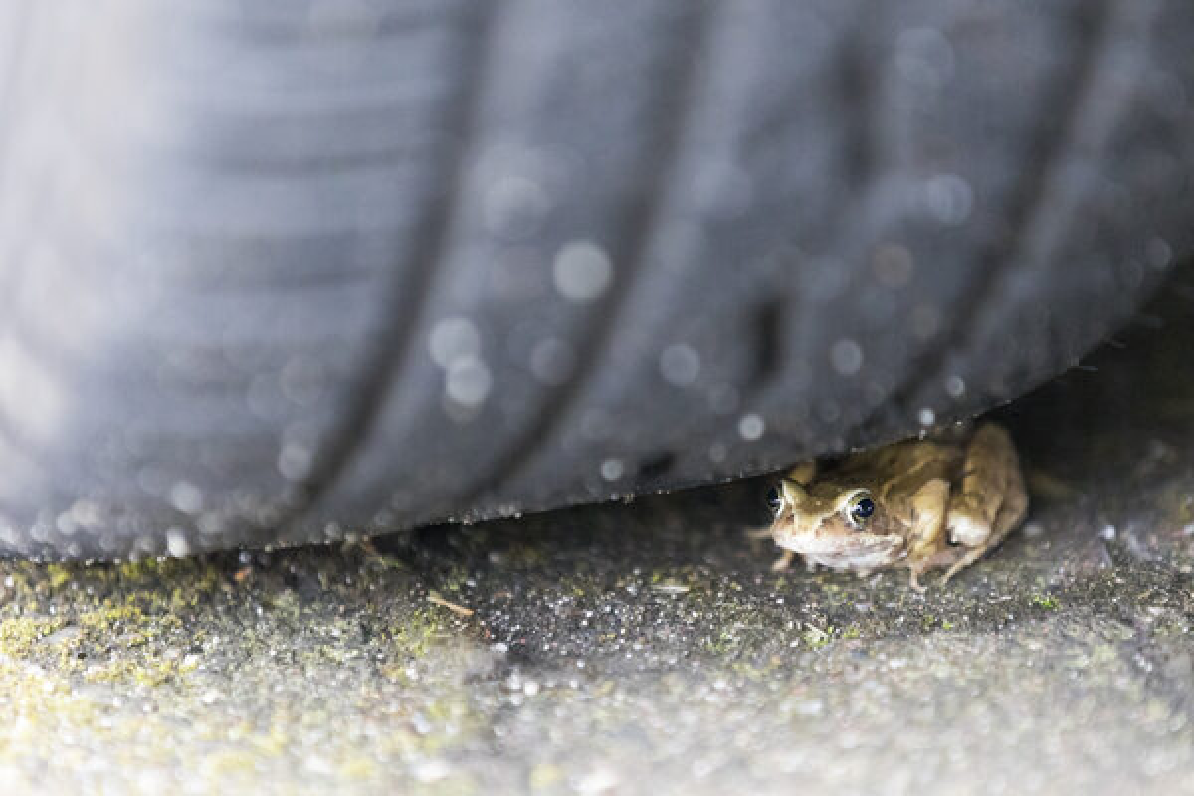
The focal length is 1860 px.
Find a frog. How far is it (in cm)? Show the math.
Pixel: (902, 504)
Endpoints: (765, 530), (1023, 482)
Size in the image = sqrt((1023 - 765)**2 + (530 - 482)**2) = 262 px
Real size ~ 5.0 cm
Distance from the camera = focal length * real size / size in the image = 1860 * 5.0 / 262 = 35.5 cm
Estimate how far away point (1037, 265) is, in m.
0.245
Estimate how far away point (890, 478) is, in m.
0.375
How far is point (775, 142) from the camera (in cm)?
23.1
